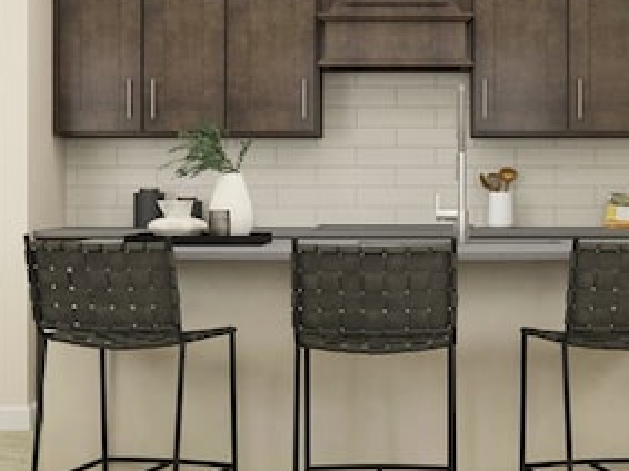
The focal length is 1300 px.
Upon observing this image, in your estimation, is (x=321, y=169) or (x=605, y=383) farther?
(x=321, y=169)

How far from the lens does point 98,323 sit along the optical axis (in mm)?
3951

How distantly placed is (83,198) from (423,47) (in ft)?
6.49

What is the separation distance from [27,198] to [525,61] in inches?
99.7

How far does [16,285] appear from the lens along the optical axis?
20.7 ft

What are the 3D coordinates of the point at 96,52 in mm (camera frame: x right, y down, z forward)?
(-1101, -932, 6694)

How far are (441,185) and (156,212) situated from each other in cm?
149

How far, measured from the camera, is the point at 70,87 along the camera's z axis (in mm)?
6703

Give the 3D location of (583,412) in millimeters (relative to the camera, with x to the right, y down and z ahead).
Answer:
(907, 597, 4367)

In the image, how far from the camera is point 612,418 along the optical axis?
436 centimetres

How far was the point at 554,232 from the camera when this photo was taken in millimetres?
6529

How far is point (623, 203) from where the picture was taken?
21.8 feet

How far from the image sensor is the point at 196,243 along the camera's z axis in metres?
4.43

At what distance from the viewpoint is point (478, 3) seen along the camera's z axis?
6.54 meters

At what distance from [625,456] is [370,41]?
2932mm

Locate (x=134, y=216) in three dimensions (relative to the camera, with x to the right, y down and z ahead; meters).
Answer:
(-0.94, -0.10, 6.92)

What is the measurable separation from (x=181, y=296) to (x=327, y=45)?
2.53 metres

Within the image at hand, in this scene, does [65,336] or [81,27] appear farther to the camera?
[81,27]

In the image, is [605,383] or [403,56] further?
[403,56]

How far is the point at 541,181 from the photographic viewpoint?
6.88m

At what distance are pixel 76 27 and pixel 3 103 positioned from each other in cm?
65
